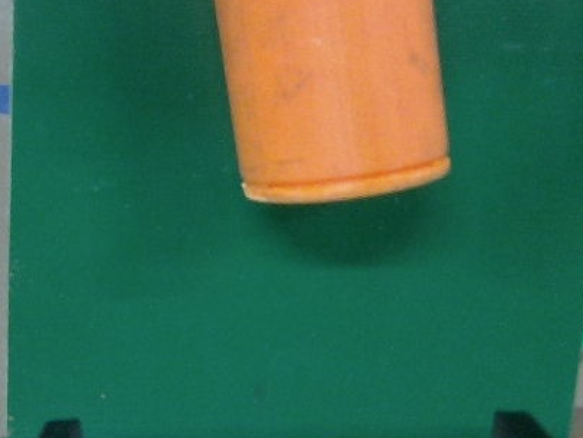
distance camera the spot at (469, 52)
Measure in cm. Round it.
Around 17 cm.
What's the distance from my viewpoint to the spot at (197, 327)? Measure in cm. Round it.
Around 17 cm.
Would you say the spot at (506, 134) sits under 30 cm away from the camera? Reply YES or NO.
YES.
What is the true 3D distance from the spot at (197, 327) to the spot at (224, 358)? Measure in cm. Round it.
Around 1 cm.
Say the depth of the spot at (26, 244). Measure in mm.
Around 162 mm.
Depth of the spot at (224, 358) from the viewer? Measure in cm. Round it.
Around 17 cm.
